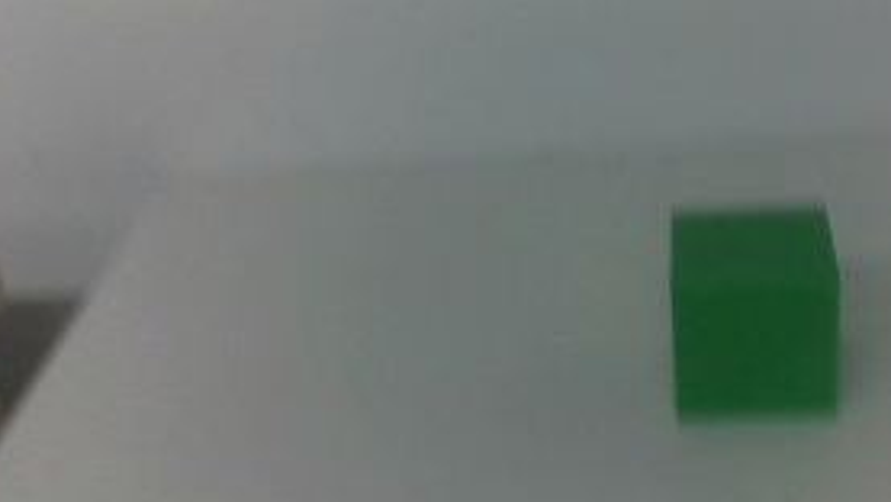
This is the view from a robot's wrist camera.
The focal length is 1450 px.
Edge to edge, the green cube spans 5 cm.
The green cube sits 45 cm from the camera.
